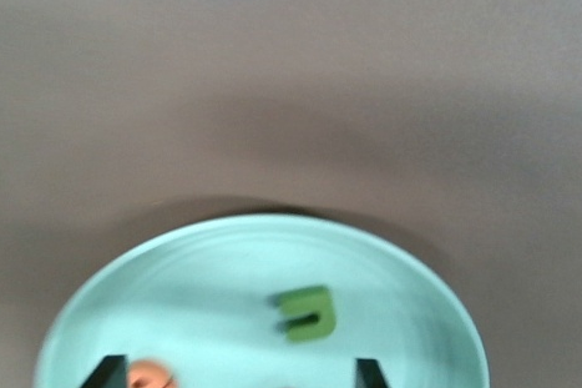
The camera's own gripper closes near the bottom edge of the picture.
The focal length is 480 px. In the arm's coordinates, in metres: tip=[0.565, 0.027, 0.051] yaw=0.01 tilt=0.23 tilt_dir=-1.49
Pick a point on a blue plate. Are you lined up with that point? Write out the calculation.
Blue plate: pixel (186, 300)
Where the gripper would land: (248, 294)
Gap right in the image ≈ -0.027 m
Gap up in the image ≈ -0.002 m
Image right, in the arm's axes = (cos(yaw), sin(yaw)) = (cos(0.01), sin(0.01)) = (1.000, 0.010)
Image up, in the arm's axes = (-sin(yaw), cos(yaw)) = (-0.010, 1.000)
Move = gap right × image right + gap up × image up = -0.027 × (1.000, 0.010) + (-0.002) × (-0.010, 1.000) = (-0.027, -0.002) m
New position = tip + move = (0.565, 0.027) + (-0.027, -0.002) = (0.538, 0.025) m
Distance to move = √((-0.027)² + (-0.002)²) = 0.027 m
Lined up (within 0.02 m)? 0.027 ≥ 0.02, so no
